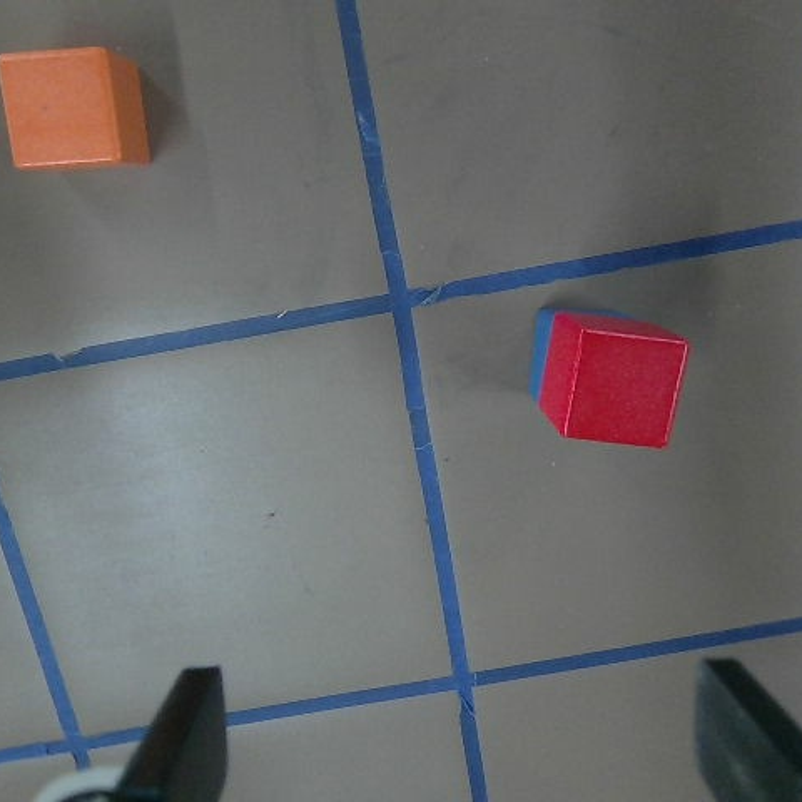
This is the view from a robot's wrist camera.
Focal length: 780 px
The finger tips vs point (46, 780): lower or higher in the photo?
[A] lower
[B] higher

[B]

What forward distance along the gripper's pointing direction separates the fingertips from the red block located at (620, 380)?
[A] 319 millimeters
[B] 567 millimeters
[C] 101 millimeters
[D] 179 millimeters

[D]

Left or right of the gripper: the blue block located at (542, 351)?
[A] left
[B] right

[B]

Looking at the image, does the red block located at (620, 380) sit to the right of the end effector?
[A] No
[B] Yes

[B]

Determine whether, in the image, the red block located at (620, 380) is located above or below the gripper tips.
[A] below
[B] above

[B]

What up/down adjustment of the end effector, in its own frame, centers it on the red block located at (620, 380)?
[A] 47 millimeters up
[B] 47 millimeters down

[A]

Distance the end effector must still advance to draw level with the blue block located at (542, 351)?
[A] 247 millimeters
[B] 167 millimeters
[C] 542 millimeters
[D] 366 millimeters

[A]

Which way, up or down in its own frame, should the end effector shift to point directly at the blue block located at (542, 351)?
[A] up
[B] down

[A]

